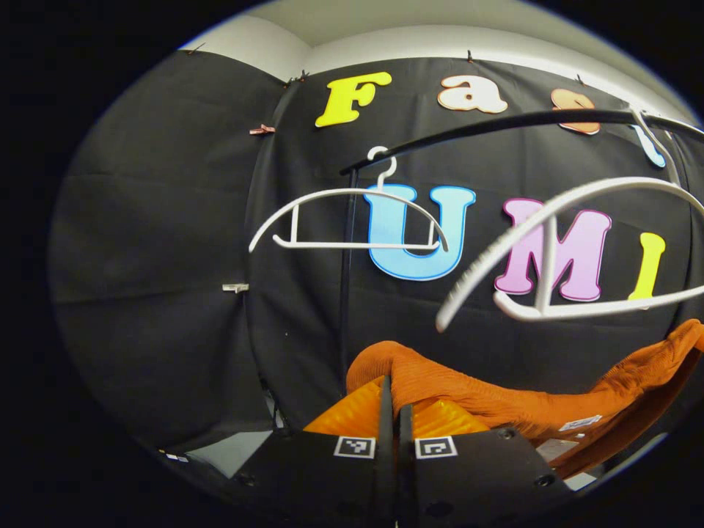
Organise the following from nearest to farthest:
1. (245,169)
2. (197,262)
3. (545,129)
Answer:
(545,129), (197,262), (245,169)

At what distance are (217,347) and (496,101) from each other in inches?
55.91

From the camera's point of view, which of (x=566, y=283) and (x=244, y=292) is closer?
(x=566, y=283)

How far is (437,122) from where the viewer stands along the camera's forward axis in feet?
1.890

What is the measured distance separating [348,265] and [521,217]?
0.462 metres

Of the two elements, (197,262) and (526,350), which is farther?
(197,262)

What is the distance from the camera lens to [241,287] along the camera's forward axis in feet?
2.806

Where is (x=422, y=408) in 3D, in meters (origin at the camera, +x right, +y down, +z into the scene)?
(0.030, 0.080, 0.090)

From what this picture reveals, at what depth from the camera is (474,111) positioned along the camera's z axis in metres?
0.521

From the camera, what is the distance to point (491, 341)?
1.807ft

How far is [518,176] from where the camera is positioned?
49.0cm

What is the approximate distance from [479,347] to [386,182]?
629 millimetres

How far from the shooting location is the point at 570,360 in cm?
41.7

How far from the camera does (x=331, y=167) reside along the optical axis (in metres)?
0.740

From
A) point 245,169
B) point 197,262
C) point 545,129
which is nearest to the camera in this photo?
point 545,129

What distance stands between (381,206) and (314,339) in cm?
58.5

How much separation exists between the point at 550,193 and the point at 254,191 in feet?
3.393

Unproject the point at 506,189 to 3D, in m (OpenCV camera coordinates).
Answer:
(0.412, -0.240, 0.512)

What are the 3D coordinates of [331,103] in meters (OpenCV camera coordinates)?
(-0.124, -0.727, 0.732)

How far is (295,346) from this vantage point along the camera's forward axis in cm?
87.8

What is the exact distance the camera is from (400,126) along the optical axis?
625 mm

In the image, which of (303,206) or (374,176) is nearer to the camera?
(374,176)

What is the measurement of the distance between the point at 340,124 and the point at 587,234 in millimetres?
898
